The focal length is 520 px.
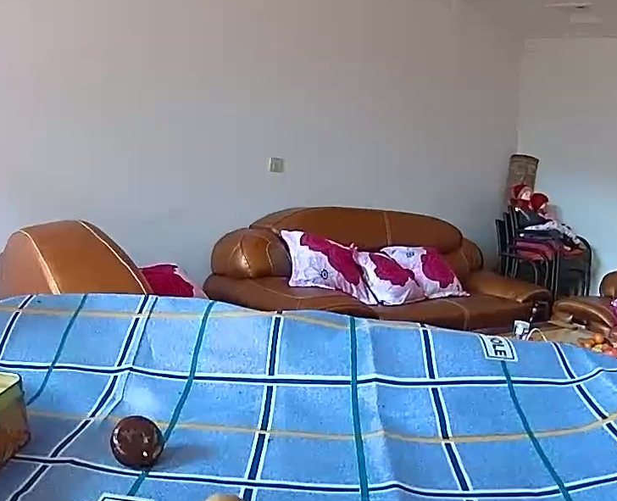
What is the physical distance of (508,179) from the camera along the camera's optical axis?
4.515 meters

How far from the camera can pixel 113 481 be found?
1.027 feet

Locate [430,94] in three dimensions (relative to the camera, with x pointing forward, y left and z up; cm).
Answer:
(381.6, -89.9, 123.4)

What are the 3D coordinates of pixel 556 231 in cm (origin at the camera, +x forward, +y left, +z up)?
(377.0, -191.6, 23.2)

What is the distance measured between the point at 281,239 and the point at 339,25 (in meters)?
1.578

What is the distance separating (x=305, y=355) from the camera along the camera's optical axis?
0.495m

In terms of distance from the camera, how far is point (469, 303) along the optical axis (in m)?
3.017

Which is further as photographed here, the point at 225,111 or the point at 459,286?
the point at 459,286

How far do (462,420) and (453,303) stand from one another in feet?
8.503

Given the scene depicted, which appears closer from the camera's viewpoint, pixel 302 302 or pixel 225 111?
pixel 302 302

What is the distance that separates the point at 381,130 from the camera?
3.593m

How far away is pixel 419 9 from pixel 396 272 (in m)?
2.191

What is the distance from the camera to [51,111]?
2.347 meters

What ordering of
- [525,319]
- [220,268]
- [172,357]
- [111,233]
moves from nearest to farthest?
[172,357] → [111,233] → [220,268] → [525,319]

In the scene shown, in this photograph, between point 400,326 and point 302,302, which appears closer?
point 400,326

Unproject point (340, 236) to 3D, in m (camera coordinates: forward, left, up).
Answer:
(3.123, -0.188, 0.083)

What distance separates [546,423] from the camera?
414 mm

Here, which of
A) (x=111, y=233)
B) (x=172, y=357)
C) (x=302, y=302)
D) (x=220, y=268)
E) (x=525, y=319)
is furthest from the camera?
(x=525, y=319)

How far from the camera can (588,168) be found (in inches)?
156.58

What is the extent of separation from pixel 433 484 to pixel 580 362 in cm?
26.5

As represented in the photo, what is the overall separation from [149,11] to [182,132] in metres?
0.738

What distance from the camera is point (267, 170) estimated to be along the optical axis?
312.0 centimetres

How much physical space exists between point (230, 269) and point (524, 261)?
7.708 ft
